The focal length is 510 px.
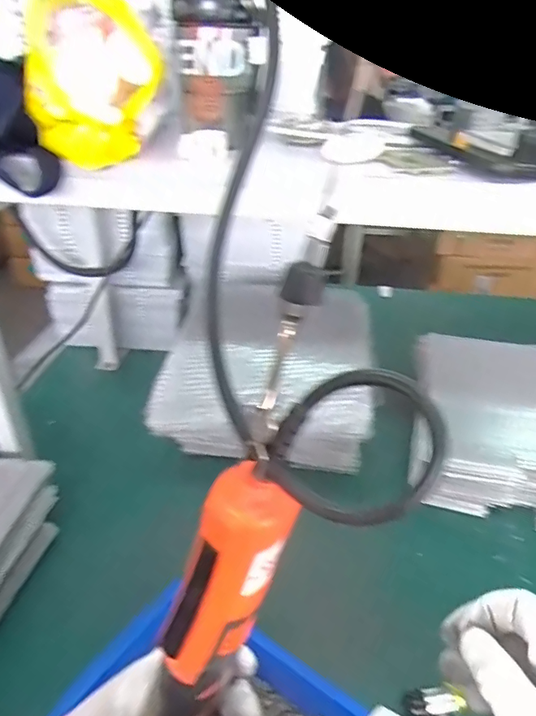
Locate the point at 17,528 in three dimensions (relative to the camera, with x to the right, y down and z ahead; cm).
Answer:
(-29.5, 20.1, 59.7)

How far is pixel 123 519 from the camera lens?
0.81 m

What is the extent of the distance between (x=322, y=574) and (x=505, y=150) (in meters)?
0.55

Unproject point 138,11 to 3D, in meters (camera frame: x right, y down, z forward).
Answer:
(-0.126, -0.336, 0.486)

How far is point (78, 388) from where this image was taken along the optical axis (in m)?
1.04

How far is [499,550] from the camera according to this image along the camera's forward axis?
0.68 m

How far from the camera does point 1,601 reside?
22.41 inches

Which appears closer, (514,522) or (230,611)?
(230,611)

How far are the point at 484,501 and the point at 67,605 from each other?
647 mm

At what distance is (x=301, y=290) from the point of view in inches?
6.83

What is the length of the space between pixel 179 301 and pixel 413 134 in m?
0.55

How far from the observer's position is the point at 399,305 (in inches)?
49.84

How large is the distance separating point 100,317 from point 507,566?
2.524ft

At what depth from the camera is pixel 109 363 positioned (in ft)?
3.30

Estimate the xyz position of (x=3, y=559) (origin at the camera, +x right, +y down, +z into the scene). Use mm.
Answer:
(-299, 227, 573)

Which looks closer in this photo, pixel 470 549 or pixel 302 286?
pixel 302 286

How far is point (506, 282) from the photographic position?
2538 millimetres

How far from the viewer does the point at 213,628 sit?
224 millimetres

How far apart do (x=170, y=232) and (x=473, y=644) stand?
777 millimetres

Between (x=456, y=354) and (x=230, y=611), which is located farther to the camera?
(x=456, y=354)

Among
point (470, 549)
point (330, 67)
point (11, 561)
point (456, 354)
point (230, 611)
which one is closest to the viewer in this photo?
point (230, 611)

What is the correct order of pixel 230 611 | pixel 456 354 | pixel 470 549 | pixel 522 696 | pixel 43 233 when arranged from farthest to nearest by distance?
pixel 43 233 → pixel 456 354 → pixel 470 549 → pixel 522 696 → pixel 230 611

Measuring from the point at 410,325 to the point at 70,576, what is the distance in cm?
92.1
